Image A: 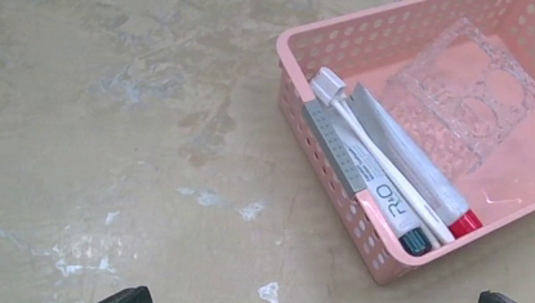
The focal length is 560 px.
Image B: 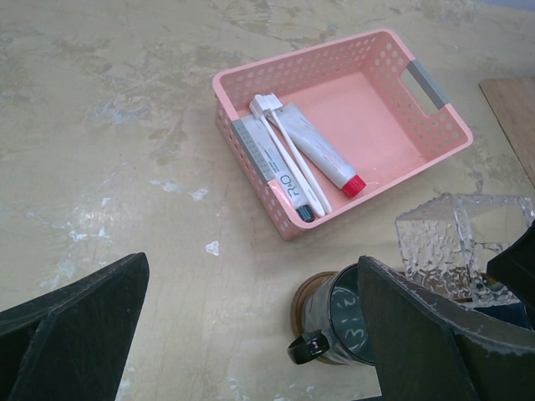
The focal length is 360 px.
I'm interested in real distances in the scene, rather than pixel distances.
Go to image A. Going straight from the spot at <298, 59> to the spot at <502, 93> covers 22.5 centimeters.
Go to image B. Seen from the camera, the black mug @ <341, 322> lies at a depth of 30.7 centimeters.
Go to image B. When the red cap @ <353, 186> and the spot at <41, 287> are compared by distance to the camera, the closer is the spot at <41, 287>.
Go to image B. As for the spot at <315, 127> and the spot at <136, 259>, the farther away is the spot at <315, 127>.
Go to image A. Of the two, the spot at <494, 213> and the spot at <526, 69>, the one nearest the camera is the spot at <494, 213>.
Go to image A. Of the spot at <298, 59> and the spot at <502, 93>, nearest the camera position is the spot at <298, 59>.
